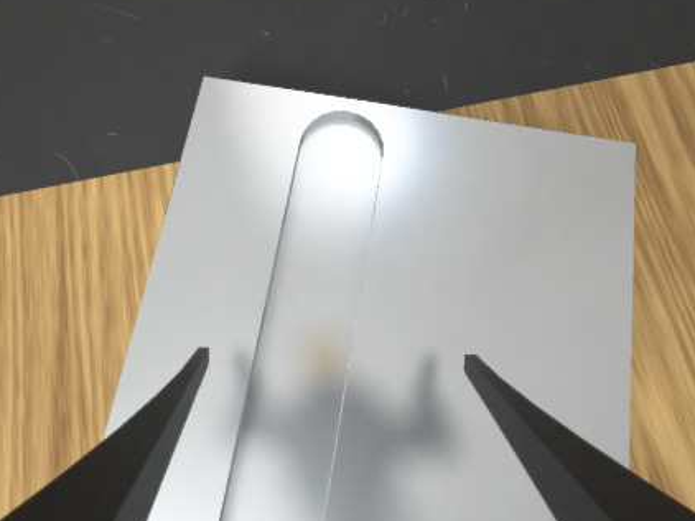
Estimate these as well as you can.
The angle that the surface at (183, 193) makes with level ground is 0°.
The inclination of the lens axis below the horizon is 79°.
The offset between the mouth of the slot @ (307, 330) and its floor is 0.7cm.
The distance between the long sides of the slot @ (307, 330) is 3.1cm.
